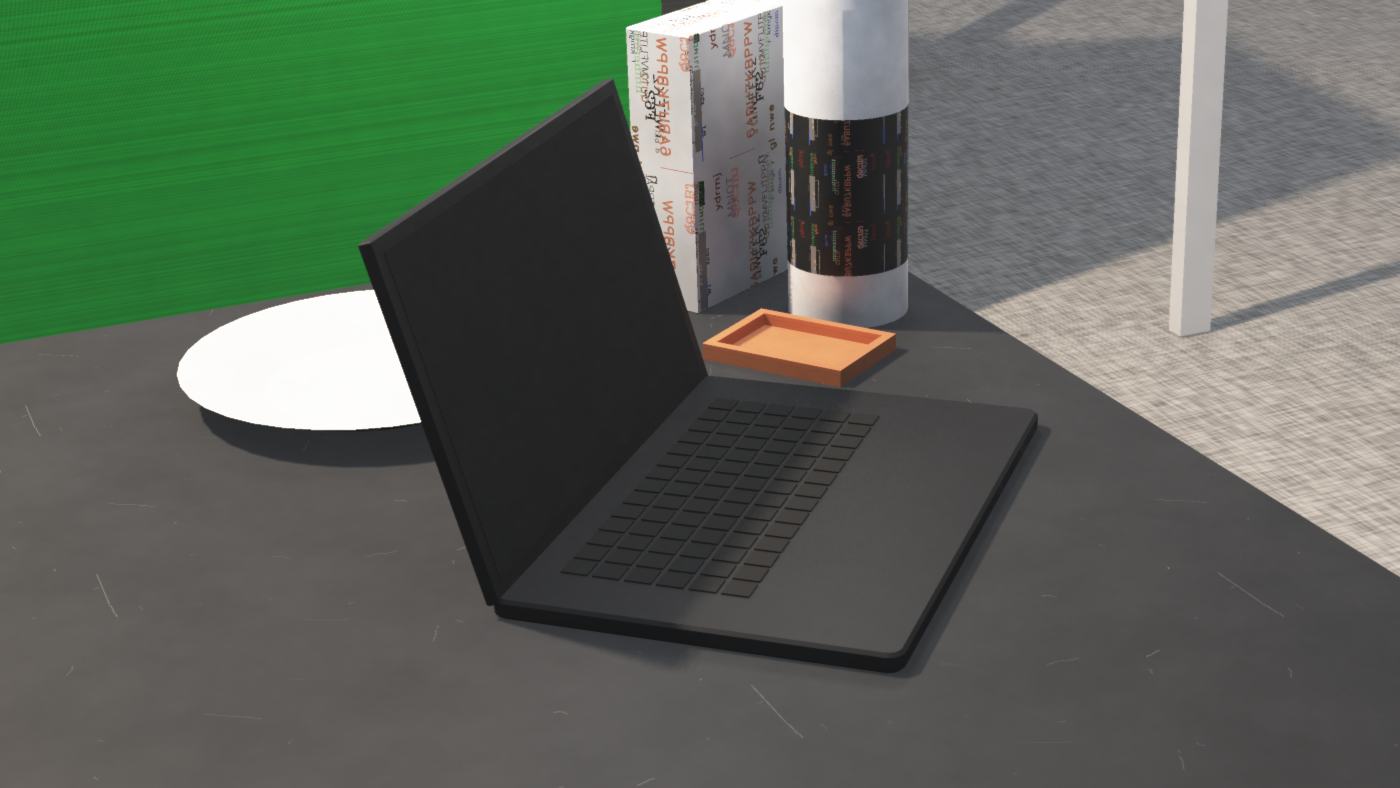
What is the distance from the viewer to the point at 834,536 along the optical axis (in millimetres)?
1331

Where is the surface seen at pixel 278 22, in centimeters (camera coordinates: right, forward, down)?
(-37.3, 205.7, -32.9)

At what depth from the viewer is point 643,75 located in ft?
5.480

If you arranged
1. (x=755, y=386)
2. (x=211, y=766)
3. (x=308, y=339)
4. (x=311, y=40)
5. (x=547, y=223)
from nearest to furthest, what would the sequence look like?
(x=211, y=766), (x=547, y=223), (x=755, y=386), (x=308, y=339), (x=311, y=40)

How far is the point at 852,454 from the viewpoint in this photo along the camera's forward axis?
1437mm

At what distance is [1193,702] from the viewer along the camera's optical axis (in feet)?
3.832

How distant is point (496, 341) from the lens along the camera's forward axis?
4.314 feet

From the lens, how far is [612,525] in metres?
1.351

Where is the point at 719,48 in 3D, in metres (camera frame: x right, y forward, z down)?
(0.014, 1.665, -0.248)

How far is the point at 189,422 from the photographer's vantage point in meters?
1.551

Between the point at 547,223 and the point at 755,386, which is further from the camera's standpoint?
the point at 755,386

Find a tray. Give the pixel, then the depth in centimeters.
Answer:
[800,347], 163.4 centimeters

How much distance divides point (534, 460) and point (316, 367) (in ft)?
1.135

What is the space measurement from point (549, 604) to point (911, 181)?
9.846ft

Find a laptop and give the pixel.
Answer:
[652, 444]

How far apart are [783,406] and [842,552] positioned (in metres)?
0.216

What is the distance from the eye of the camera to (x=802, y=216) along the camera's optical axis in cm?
165.7

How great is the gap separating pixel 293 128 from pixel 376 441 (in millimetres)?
663

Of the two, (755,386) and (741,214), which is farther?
(741,214)
